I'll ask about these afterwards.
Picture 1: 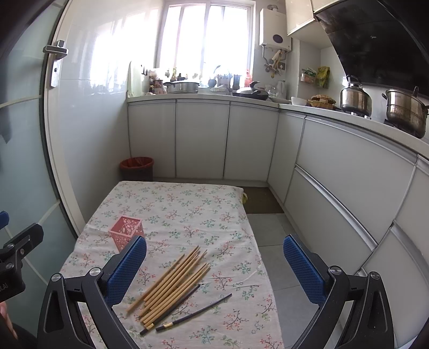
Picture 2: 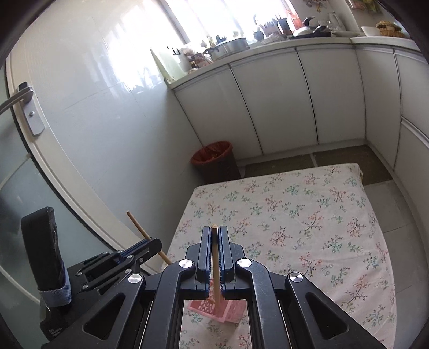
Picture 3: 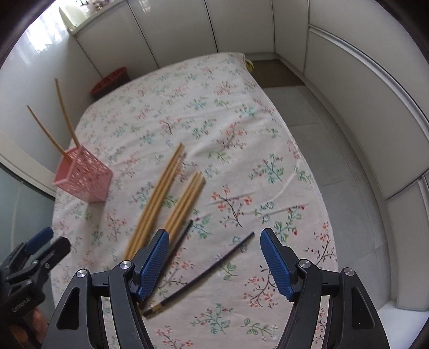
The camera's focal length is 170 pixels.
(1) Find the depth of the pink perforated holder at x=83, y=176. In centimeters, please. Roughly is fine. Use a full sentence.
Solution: From the viewpoint of this photo, the pink perforated holder at x=83, y=176 is 21 centimetres away.
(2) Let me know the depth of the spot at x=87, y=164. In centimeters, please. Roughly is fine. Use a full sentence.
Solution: Looking through the camera, the spot at x=87, y=164 is about 22 centimetres away.
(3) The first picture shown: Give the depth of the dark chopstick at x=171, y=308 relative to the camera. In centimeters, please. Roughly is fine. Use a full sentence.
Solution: The estimated depth of the dark chopstick at x=171, y=308 from the camera is 29 centimetres.
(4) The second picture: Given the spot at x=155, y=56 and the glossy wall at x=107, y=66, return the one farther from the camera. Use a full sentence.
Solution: Of the spot at x=155, y=56 and the glossy wall at x=107, y=66, the one sitting further away is the spot at x=155, y=56.
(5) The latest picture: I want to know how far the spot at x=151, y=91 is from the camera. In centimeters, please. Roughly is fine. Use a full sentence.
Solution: In camera coordinates, the spot at x=151, y=91 has a depth of 38 centimetres.
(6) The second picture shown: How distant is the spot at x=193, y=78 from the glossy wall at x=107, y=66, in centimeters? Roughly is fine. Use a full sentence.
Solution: Going straight from the glossy wall at x=107, y=66 to the spot at x=193, y=78 covers 52 centimetres.
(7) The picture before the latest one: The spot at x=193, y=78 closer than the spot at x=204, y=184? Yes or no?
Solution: yes
